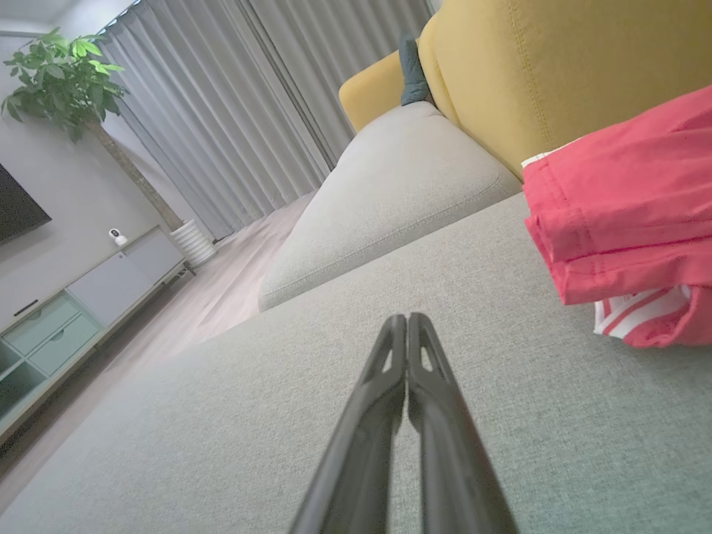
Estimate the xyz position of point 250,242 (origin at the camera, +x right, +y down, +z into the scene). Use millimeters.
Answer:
(-869, -195, 3218)

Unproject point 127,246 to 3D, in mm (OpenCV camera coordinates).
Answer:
(-1598, -137, 2798)

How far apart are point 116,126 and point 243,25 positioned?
4.918ft

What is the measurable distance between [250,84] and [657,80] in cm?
373.6

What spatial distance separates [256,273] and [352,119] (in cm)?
137.7

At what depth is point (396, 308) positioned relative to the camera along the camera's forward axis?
1.032 feet

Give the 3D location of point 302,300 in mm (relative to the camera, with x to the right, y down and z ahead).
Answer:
(-67, 43, 479)

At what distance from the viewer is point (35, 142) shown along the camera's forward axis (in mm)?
2921

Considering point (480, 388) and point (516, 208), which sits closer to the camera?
point (480, 388)

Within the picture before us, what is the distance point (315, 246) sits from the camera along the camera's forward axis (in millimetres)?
734

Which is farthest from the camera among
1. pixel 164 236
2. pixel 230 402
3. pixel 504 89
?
pixel 164 236

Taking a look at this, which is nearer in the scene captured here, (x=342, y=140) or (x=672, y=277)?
(x=672, y=277)

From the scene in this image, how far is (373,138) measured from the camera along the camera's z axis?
1.74 metres

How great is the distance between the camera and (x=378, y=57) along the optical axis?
3380 mm

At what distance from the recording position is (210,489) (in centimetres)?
25.7

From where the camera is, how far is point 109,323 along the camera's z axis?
241.2cm

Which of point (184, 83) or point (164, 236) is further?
point (184, 83)

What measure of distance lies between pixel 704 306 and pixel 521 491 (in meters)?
0.11

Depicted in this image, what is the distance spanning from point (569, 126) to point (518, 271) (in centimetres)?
33.9

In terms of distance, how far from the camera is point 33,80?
287.7 centimetres

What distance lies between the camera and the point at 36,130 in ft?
9.73

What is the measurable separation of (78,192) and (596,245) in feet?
12.03

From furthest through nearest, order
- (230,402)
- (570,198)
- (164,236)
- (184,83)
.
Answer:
(184,83), (164,236), (230,402), (570,198)
